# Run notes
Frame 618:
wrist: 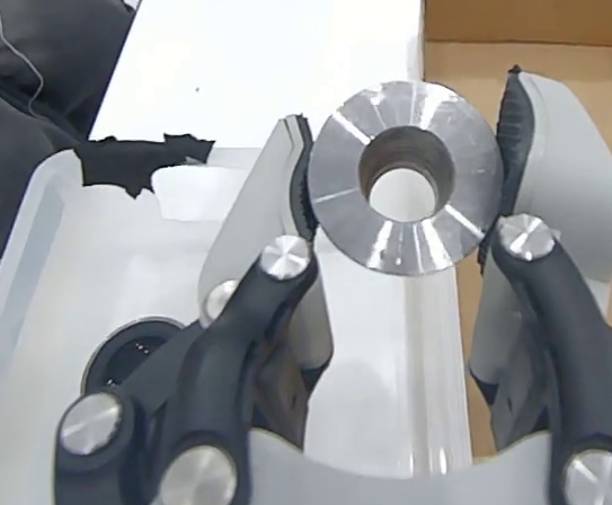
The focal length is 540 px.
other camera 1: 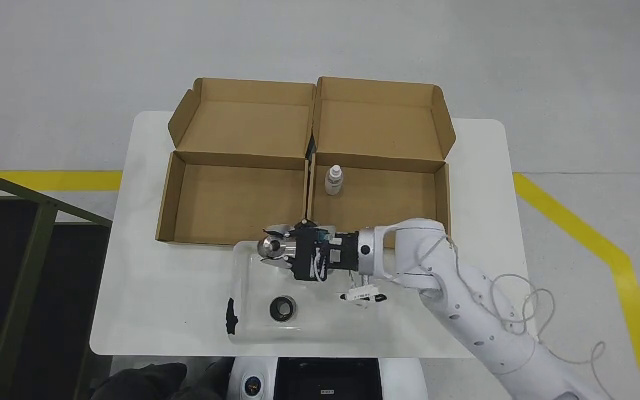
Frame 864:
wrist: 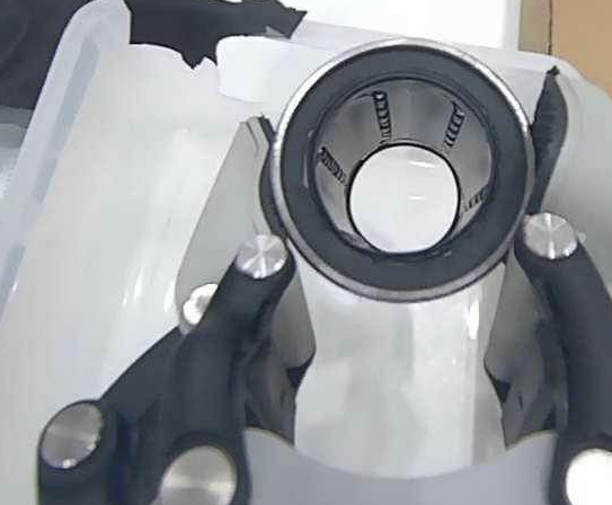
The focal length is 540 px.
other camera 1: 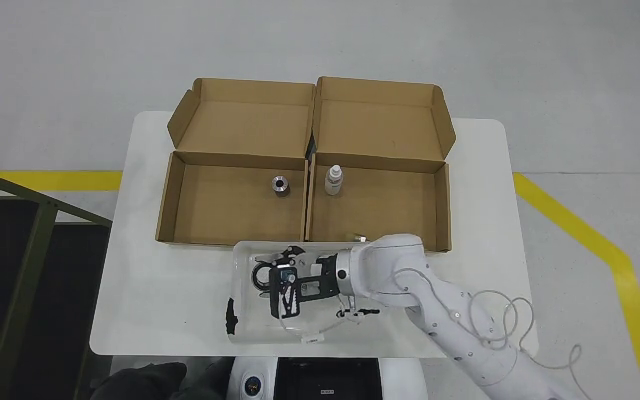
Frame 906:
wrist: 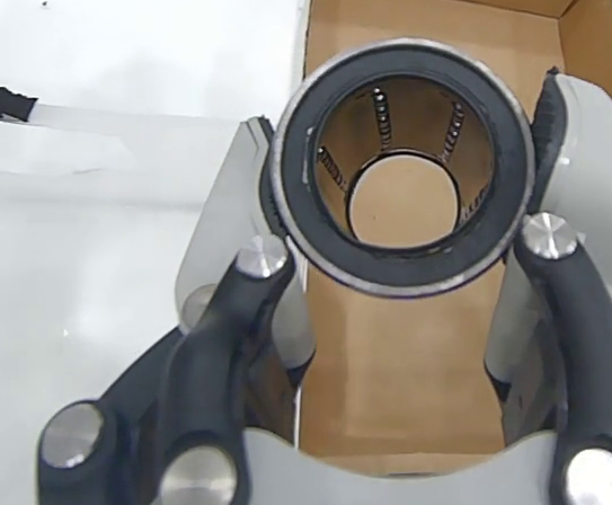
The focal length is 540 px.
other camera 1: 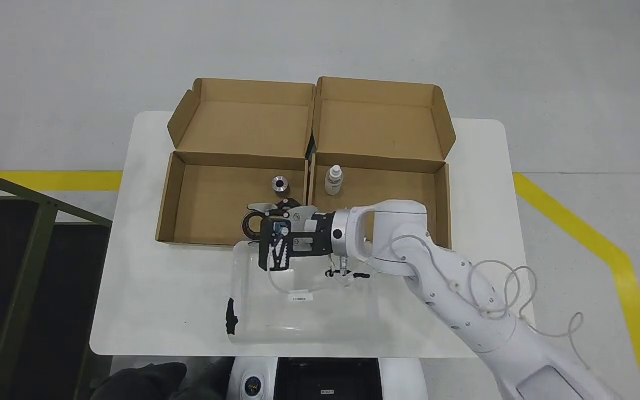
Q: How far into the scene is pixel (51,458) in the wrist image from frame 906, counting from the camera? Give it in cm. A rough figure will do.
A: 8
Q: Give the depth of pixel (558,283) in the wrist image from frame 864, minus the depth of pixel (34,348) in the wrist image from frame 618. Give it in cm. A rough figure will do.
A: -27
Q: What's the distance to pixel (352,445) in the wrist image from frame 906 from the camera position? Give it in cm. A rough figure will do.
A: 31
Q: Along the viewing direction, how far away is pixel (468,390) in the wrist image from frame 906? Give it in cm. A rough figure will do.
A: 32
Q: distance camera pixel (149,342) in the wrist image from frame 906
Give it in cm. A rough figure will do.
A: 32
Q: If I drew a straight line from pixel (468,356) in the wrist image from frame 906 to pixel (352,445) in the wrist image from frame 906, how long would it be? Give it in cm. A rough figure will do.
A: 8
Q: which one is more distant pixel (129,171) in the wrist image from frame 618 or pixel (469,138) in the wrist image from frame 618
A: pixel (129,171) in the wrist image from frame 618
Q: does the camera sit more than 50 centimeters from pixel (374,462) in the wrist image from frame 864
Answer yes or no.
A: no
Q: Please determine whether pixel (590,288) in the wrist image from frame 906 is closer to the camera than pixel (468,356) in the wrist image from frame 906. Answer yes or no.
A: yes
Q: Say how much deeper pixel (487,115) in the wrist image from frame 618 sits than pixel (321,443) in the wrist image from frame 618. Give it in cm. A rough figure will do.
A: 6
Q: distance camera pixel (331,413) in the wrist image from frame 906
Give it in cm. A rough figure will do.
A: 32
